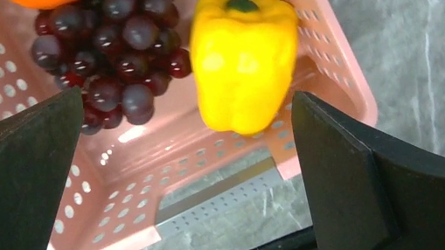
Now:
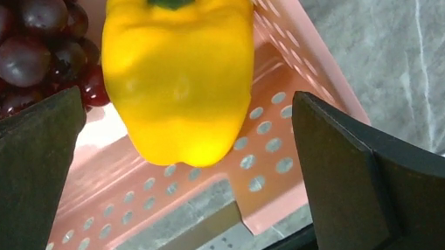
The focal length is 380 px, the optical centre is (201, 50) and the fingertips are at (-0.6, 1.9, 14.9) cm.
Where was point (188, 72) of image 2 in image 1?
[251, 56]
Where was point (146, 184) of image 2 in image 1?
[198, 152]
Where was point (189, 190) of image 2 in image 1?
[233, 153]
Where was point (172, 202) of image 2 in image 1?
[219, 161]
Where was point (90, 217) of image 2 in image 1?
[149, 174]
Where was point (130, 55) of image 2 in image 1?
[212, 38]
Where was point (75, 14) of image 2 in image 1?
[173, 9]
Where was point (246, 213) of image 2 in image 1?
[280, 161]
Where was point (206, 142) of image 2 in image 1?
[254, 116]
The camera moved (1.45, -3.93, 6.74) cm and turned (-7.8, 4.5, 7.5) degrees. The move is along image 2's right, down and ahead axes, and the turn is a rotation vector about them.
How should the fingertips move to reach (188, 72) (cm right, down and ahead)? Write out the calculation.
Same point in image 1: (251, 56)
Lens distortion: small
Corrected for the turn = (251, 56) rotated by (7.8, -4.5, -7.5) degrees = (218, 0)
Shift in y = 0 - 72 = -72 px
Pixels from centre = 0 - 50 = -50 px
Depth = (focal length * move down - pixels from centre * move ahead) / shift = (380 * (-3.93) - (-50) * 6.74) / (-72) = (-1493.4 - (-337)) / (-72) = -1156.4 / (-72) = 16.1 cm
Right of the camera = (x - centre x) * depth / focal length = (188 - 201) * 16.1 / 380 = -0.6 cm
Down from the camera = (y - centre y) * depth / focal length = (72 - 50) * 16.1 / 380 = 0.9 cm
From the fingertips = (right, down, depth) - fingertips = (-0.6, 0.9, 16.1) - (-0.6, 1.9, 14.9) = (0.0, -1.0, 1.2) cm
Is that point where the fingertips would close? maybe
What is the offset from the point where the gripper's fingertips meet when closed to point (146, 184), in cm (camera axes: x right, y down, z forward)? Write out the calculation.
Same point in image 1: (198, 152)
Lens distortion: small
Corrected for the turn = (198, 152) rotated by (7.8, -4.5, -7.5) degrees = (178, 100)
Shift in y = 100 - 184 = -84 px
Pixels from centre = 100 - 50 = 50 px
Depth = (focal length * move down - pixels from centre * move ahead) / shift = (380 * (-3.93) - 50 * 6.74) / (-84) = (-1493.4 - 337) / (-84) = -1830.4 / (-84) = 21.8 cm
Right of the camera = (x - centre x) * depth / focal length = (146 - 201) * 21.8 / 380 = -3.2 cm
Down from the camera = (y - centre y) * depth / focal length = (184 - 50) * 21.8 / 380 = 7.7 cm
From the fingertips = (right, down, depth) - fingertips = (-3.2, 7.7, 21.8) - (-0.6, 1.9, 14.9) = (-2.6, 5.8, 6.9) cm
Is that point where the fingertips would close? no
